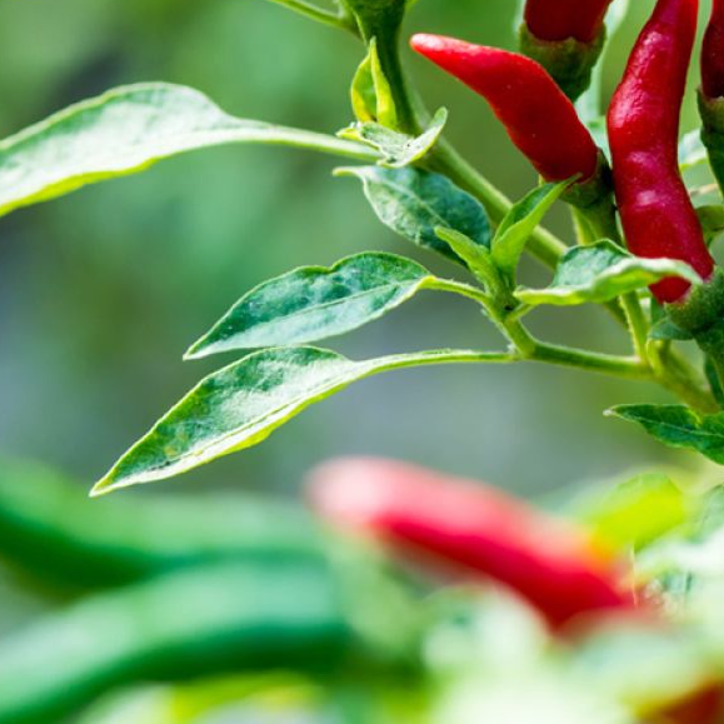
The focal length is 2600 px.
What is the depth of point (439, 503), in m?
0.20
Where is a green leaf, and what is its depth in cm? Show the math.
Pixel: (253, 404)
Edges: (91, 493), (507, 354)
Span in pixels = sqrt((507 - 91)^2 + (493 - 354)^2) = 439 px
True span: about 4.1 cm
Distance from the camera = focal length * true span / span in pixels = 2600 * 4.1 / 439 = 24.3 cm
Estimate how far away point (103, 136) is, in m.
0.26
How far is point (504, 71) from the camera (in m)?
0.26
